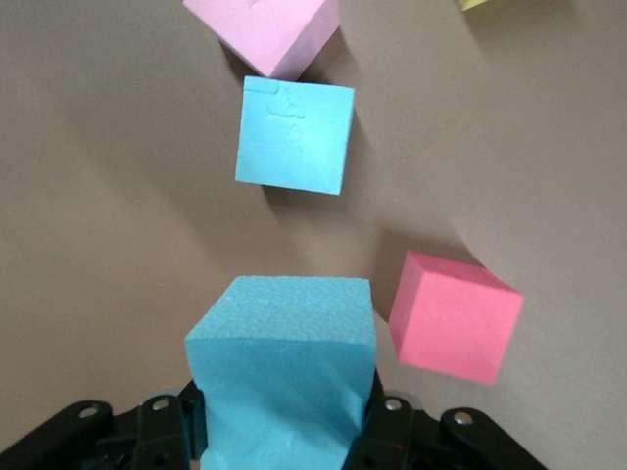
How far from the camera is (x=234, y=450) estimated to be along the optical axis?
133 millimetres

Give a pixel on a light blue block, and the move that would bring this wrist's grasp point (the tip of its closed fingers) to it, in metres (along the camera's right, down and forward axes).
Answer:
(283, 377), offset (0.000, -0.017, -0.041)

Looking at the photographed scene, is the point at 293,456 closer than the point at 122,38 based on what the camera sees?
Yes

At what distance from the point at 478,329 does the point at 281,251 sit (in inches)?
5.67

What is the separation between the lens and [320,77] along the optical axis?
26.1 centimetres

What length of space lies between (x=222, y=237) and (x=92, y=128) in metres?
0.13

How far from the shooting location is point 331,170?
214 millimetres

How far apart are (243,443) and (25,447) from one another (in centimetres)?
6.3

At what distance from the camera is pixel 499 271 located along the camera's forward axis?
0.27 m

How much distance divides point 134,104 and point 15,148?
0.346ft

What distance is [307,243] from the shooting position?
0.28 metres

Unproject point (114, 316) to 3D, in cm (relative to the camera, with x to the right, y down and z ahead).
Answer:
(-16.6, 6.4, 30.9)

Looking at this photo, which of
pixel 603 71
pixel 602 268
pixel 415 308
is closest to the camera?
pixel 415 308

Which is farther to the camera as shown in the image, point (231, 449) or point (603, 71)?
point (603, 71)

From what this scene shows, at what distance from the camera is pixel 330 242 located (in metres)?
0.28

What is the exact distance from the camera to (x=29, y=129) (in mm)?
288

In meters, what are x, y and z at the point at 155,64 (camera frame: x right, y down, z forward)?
(-0.116, -0.126, 0.271)

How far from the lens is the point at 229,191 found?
0.925 ft
